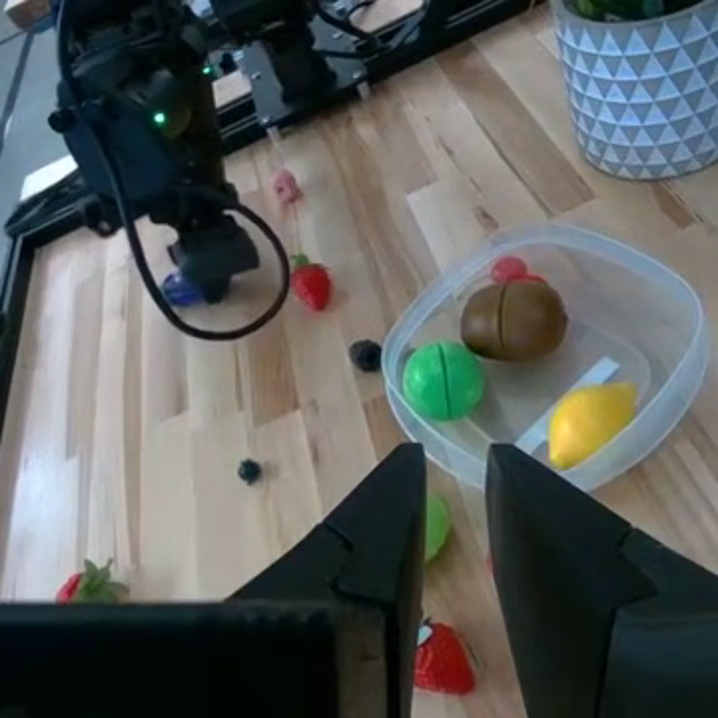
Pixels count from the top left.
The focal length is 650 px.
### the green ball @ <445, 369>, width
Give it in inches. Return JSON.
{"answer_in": 1.9}

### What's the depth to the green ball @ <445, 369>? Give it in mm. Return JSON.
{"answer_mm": 374}

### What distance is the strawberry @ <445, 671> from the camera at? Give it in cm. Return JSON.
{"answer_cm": 31.4}

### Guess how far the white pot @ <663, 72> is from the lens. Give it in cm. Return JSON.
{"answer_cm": 40.6}

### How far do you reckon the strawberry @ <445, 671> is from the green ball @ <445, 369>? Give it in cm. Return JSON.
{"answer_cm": 15.8}

